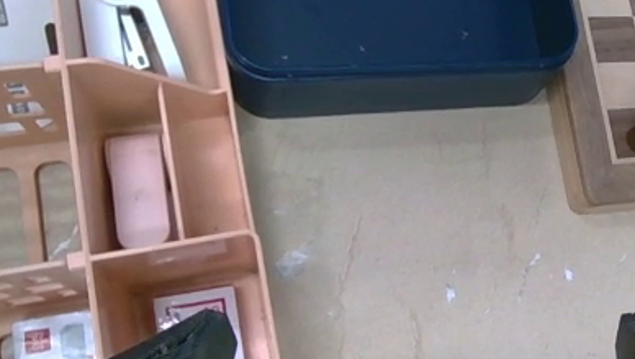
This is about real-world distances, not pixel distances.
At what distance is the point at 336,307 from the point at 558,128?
0.545 feet

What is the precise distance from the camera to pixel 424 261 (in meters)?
0.38

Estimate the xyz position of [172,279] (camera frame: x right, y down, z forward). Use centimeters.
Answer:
(-6.6, 4.8, 35.3)

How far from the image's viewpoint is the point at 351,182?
15.43 inches

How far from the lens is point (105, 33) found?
351 mm

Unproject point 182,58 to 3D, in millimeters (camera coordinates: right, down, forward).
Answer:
(-64, -59, 371)

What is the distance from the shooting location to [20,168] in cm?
37.9

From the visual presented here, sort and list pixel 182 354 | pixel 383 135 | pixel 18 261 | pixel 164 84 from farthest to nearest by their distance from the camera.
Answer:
1. pixel 383 135
2. pixel 18 261
3. pixel 164 84
4. pixel 182 354

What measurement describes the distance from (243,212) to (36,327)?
102 mm

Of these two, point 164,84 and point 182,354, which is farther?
point 164,84

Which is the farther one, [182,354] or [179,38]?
[179,38]

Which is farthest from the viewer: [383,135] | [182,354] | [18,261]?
[383,135]

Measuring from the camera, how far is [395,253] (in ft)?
1.25

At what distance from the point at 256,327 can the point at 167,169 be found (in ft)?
0.27

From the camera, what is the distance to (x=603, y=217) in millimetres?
395

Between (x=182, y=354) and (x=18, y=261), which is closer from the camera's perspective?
(x=182, y=354)

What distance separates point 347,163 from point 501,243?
97mm

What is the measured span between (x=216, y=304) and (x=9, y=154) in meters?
0.12

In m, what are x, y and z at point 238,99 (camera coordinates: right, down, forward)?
(-0.039, -0.042, 0.388)

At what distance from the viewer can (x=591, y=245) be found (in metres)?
0.39

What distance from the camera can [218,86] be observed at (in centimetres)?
36.6

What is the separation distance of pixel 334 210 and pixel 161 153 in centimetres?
9.6

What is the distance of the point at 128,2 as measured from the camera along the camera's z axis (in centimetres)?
35.4
